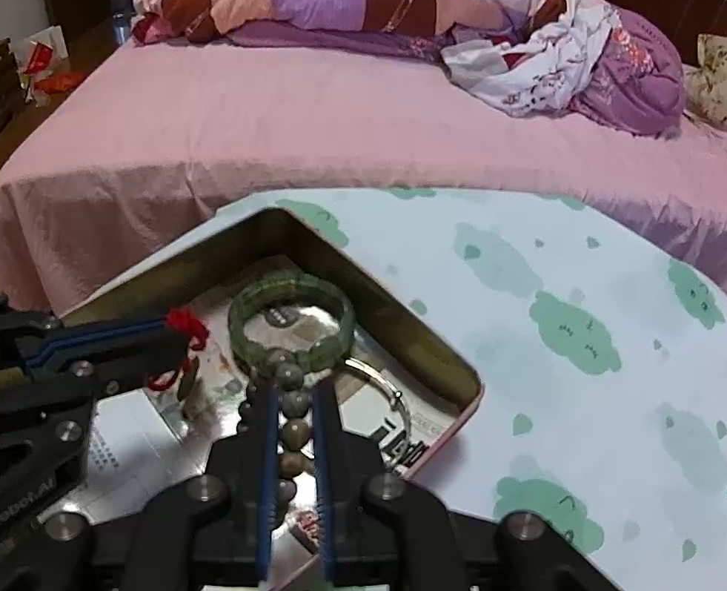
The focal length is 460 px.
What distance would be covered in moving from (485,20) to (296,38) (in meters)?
0.428

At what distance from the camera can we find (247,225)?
0.227 metres

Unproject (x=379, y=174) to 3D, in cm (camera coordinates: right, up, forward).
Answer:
(2.6, 17.0, 62.8)

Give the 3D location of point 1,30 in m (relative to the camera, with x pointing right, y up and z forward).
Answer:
(-2.003, 1.556, 1.634)

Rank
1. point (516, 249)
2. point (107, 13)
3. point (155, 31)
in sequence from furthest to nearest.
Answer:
point (107, 13) > point (155, 31) > point (516, 249)

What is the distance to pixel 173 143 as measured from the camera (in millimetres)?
623

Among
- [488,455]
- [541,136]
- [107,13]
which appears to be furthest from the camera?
[107,13]

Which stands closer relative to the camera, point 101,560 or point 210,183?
point 101,560

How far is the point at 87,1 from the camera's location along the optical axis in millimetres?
2468

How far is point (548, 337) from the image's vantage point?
254 millimetres

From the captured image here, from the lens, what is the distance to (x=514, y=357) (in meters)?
0.244

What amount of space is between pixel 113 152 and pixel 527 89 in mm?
744

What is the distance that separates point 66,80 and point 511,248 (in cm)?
249.1

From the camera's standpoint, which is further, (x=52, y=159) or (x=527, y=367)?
(x=52, y=159)

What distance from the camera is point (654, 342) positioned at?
0.254m

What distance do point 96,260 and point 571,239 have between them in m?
0.693

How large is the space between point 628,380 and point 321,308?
0.189 m

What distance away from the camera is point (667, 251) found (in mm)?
734

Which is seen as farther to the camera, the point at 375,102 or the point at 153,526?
the point at 375,102

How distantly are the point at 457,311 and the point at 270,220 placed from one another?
0.118 meters

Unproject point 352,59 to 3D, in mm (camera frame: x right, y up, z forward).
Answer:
(-9, 502, 880)

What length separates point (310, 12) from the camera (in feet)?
2.805

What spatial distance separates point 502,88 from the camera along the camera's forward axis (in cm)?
77.5
